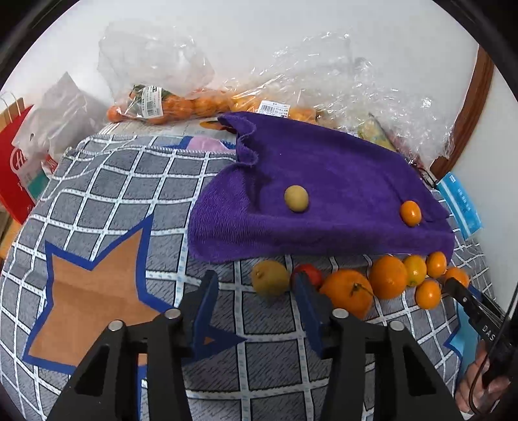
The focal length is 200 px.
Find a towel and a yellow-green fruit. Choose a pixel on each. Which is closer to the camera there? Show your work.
Towel: at (356, 183), depth ≈ 25.3 cm
Yellow-green fruit: at (270, 277), depth ≈ 12.9 cm
Compare the depths: 12.9 < 25.3
Closer to the camera: yellow-green fruit
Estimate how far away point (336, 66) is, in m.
0.276
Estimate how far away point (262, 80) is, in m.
0.295
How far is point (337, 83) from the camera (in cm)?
29.9
